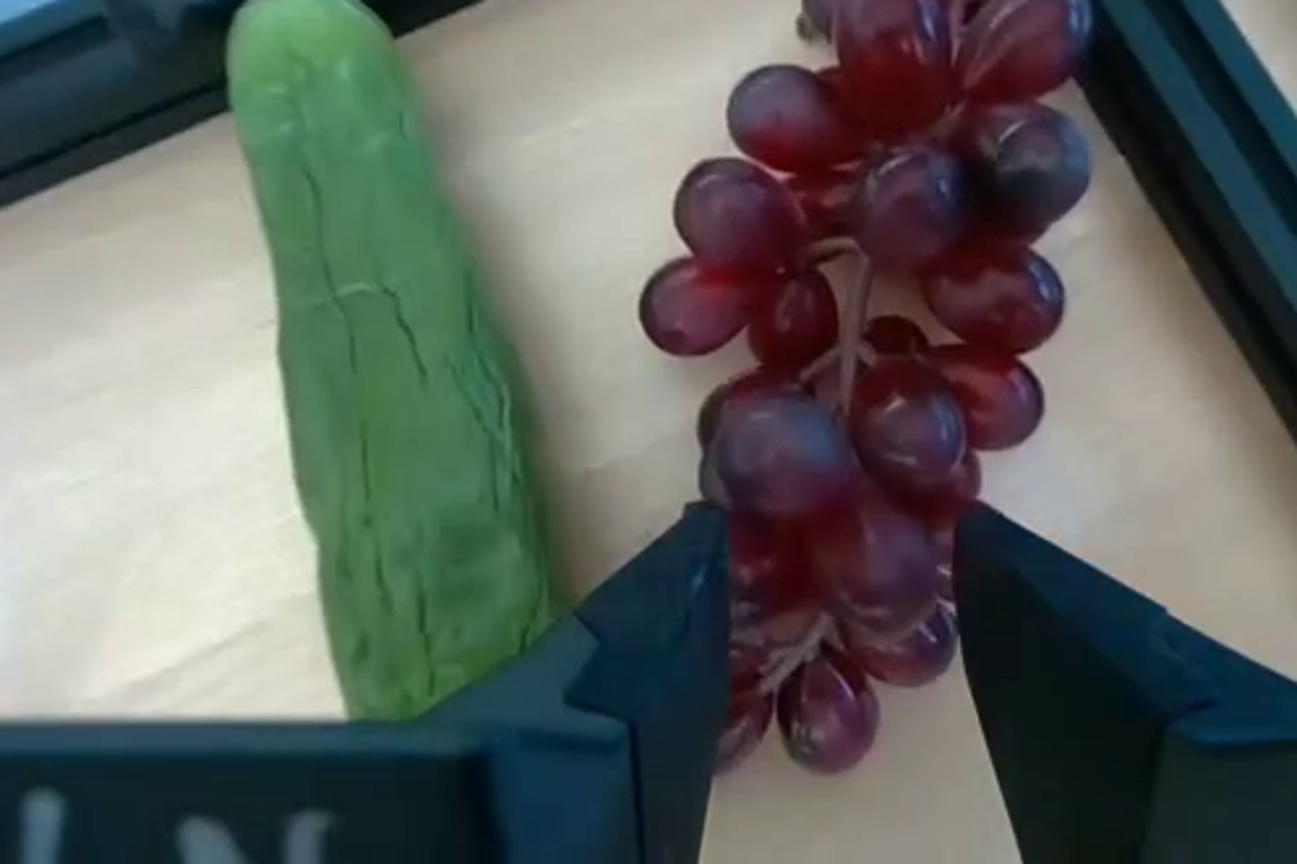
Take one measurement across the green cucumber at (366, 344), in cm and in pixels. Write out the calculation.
True size ≈ 3.3 cm
Opposite edges: (280, 359), (491, 323)
Apparent size = √((491 − 280)² + (359 − 323)²) = 214 px
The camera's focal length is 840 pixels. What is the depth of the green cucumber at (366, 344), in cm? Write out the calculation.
Depth = focal length × true size / apparent size = 840 × 3.3 / 214 = 13.0 cm
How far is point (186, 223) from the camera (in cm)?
16.8
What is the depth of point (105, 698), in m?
0.152
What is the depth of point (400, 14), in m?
0.172
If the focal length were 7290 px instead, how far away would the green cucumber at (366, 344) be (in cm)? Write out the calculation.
Depth = focal length × true size / apparent size = 7290 × 3.3 / 214 = 112.4 cm
